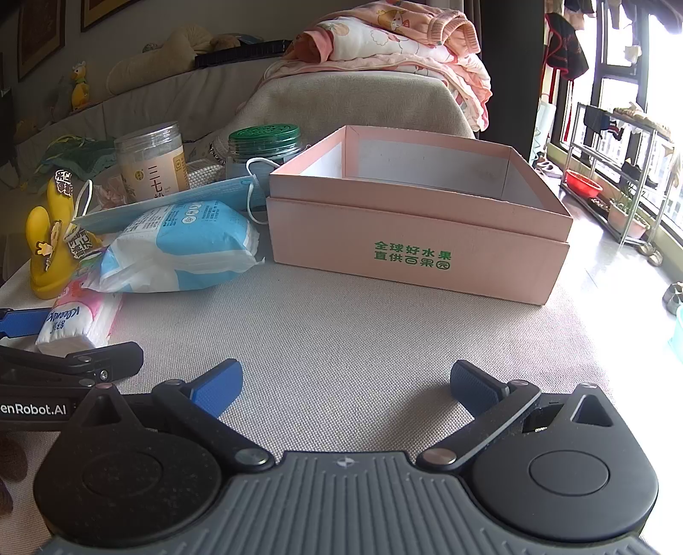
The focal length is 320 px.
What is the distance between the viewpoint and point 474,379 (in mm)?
108

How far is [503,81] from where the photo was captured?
26.95 inches

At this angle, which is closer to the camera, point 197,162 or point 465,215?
point 465,215

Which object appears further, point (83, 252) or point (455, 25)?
point (455, 25)

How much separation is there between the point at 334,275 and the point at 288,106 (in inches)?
11.17

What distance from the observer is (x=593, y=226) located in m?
1.565

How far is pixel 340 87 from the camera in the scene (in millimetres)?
346

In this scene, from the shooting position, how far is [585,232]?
1497mm

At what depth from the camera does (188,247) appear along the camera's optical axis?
0.554 feet

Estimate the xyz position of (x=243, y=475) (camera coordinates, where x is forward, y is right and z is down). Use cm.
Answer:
(5.0, -1.9, 3.5)

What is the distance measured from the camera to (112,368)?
5.00 inches

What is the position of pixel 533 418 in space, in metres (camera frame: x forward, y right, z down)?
(0.076, 0.055, 0.038)

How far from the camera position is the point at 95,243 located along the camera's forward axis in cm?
21.0

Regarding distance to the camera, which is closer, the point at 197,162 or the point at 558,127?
the point at 197,162

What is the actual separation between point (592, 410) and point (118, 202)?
434mm

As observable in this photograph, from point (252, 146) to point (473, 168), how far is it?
24.0 cm

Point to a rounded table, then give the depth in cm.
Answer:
(350,325), 18.4 cm

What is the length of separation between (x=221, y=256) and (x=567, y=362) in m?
0.215
